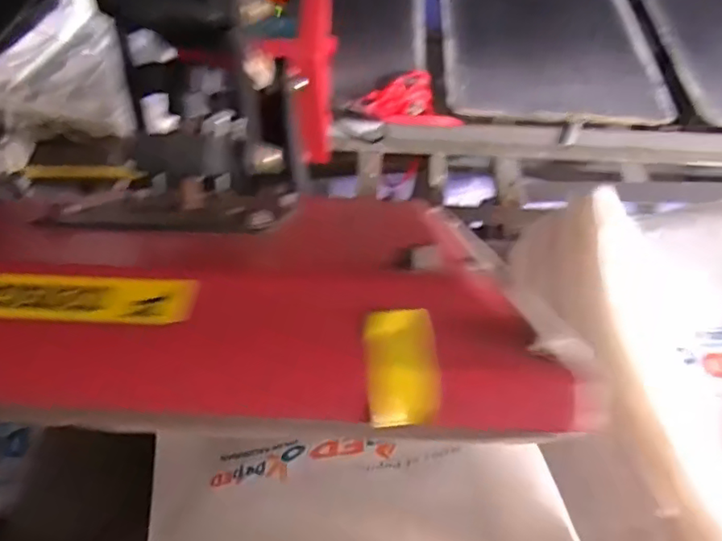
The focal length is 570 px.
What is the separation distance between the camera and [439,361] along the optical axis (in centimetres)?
18.6

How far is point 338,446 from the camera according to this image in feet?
1.632

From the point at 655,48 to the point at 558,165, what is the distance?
1.129 feet

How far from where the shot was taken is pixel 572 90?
3.908 feet

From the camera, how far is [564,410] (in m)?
0.186

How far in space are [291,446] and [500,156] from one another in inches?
28.53

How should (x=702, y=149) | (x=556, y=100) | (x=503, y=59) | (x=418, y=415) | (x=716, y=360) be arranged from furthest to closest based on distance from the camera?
(x=503, y=59), (x=556, y=100), (x=702, y=149), (x=716, y=360), (x=418, y=415)

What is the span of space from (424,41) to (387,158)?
322mm

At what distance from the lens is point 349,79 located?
1177 millimetres

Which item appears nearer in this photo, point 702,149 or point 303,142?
point 303,142

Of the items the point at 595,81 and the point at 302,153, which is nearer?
the point at 302,153

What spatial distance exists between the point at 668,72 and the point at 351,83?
0.633 meters

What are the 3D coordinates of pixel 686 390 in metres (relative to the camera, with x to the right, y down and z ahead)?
(0.317, 0.117, 0.575)

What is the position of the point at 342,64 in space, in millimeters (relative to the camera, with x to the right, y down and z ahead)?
(-40, -436, 1206)

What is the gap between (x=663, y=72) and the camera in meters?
1.149

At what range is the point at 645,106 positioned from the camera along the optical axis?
114.1cm

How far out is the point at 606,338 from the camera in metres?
0.553

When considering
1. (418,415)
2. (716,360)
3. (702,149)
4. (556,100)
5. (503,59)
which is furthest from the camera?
(503,59)

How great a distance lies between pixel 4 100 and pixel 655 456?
1.053m

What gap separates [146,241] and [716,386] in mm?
561

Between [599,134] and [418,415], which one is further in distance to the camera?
[599,134]

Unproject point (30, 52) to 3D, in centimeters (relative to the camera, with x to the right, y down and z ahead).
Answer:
(-61.3, -40.4, 102.7)

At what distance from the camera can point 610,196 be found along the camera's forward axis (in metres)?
0.649
